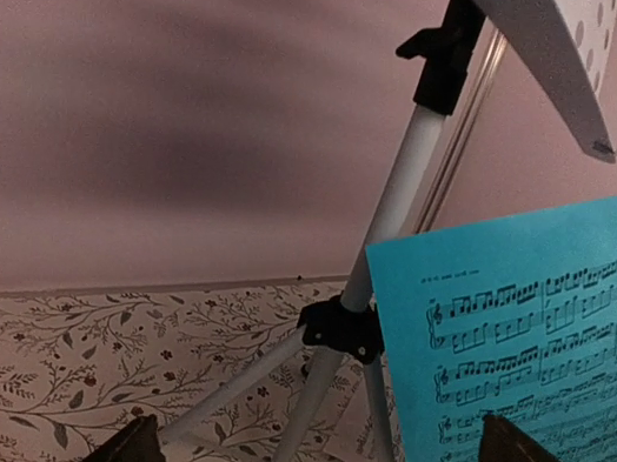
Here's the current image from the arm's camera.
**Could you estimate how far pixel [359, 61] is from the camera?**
around 64.0 cm

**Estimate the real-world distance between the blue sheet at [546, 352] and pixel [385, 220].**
around 12.1 cm

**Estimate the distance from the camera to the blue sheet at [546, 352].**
around 18.6 cm

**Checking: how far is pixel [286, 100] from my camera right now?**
around 61.2 cm

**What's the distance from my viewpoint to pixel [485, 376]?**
around 19.4 cm

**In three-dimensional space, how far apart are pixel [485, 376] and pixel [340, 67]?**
around 56.1 cm

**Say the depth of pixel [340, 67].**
around 62.9 cm

